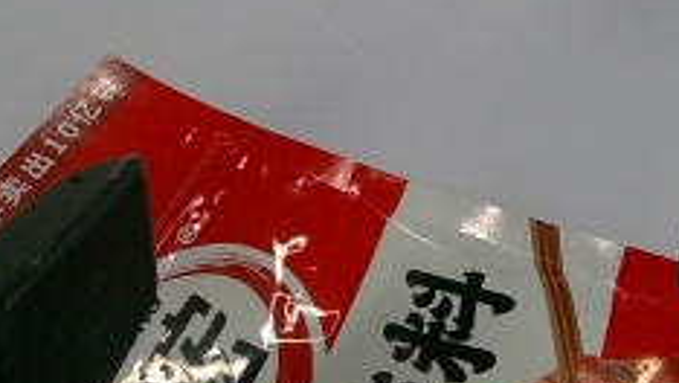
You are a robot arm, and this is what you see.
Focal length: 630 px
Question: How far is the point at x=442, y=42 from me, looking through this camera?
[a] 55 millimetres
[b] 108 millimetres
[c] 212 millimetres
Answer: c

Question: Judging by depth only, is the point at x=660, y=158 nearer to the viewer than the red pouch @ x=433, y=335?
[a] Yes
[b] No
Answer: b

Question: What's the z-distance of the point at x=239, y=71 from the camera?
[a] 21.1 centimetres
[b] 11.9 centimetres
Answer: a

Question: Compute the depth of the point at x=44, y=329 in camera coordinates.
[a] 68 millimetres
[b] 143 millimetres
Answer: a

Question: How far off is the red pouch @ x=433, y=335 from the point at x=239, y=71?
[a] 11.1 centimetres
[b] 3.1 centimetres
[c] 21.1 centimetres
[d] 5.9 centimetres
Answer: a

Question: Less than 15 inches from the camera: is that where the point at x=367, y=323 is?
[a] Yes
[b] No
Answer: a

